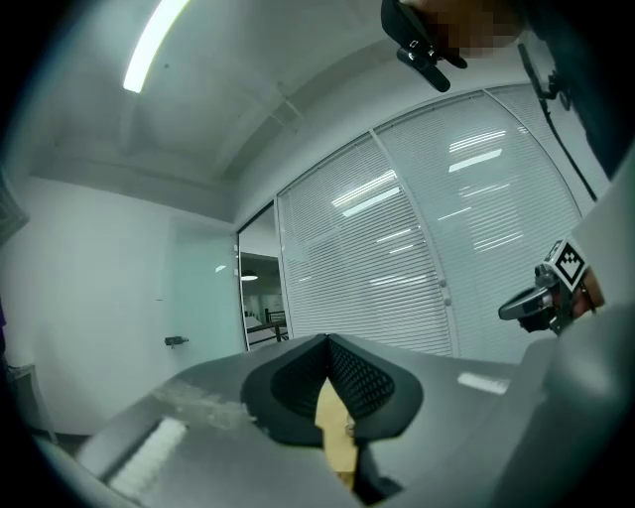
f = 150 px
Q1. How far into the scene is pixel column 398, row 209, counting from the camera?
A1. It's 80.2 centimetres away.

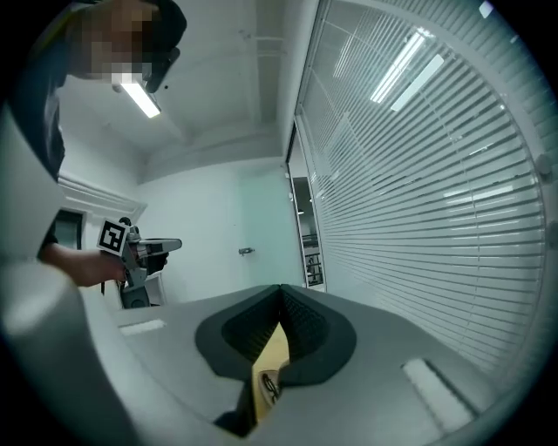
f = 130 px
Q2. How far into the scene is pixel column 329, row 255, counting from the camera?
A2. It's 87.9 centimetres away.

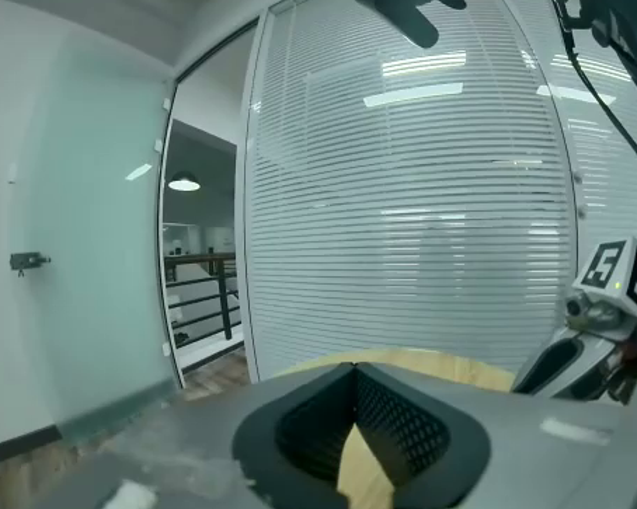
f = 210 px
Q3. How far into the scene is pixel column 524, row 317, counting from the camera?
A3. It's 39.1 centimetres away.

